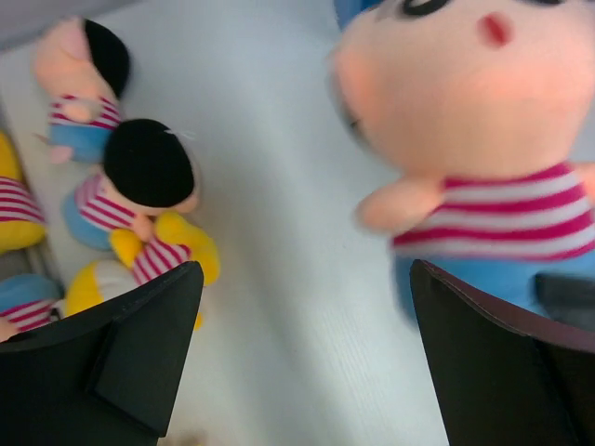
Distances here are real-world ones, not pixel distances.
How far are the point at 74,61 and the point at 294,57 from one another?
265mm

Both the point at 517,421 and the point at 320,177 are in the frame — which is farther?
the point at 320,177

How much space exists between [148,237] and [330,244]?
0.726 feet

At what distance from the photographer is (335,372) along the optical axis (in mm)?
449

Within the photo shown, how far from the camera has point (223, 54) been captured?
1.631 ft

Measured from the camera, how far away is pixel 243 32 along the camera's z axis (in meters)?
0.501

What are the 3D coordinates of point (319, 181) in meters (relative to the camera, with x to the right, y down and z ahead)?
(0.022, -0.055, 0.477)

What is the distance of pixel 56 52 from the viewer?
0.385 metres

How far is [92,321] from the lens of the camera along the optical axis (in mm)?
86

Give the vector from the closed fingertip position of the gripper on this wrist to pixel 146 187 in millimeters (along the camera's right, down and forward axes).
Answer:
(-174, -59, 252)

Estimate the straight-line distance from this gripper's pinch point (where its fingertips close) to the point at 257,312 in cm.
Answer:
32.6

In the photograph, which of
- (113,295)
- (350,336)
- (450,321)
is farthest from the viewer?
(350,336)

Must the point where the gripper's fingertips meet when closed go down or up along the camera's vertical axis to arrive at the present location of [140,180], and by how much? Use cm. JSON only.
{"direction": "up", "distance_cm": 6.6}

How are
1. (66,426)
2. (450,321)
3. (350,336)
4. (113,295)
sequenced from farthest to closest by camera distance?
(350,336)
(113,295)
(450,321)
(66,426)

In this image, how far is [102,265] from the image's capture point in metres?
0.401

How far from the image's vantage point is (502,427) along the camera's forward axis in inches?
3.14

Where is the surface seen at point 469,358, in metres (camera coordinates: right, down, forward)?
(0.044, 0.035, 0.095)

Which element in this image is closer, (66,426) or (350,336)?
(66,426)

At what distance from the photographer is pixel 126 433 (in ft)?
0.296

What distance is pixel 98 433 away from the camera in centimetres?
8.0

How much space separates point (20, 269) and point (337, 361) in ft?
1.400

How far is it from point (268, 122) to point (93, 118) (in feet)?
0.678

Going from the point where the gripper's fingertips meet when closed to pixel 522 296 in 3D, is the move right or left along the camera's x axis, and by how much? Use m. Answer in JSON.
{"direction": "right", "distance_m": 0.094}

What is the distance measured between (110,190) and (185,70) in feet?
0.666

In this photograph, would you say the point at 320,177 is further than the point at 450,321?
Yes

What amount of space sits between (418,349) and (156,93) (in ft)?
1.579

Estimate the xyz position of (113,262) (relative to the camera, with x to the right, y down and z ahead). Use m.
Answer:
(-0.214, 0.044, 0.410)
